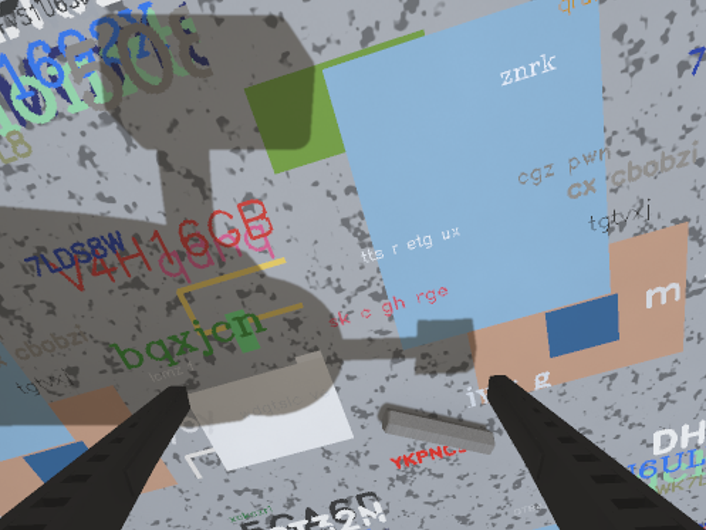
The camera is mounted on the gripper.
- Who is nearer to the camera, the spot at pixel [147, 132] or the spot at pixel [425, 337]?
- The spot at pixel [147, 132].
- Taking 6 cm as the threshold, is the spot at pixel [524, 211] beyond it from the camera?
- Yes.
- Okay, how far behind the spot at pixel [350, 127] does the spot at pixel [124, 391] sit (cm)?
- About 3 cm.
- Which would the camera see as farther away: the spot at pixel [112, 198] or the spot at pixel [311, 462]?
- The spot at pixel [311, 462].
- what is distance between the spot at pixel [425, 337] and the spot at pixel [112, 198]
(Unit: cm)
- About 12 cm.
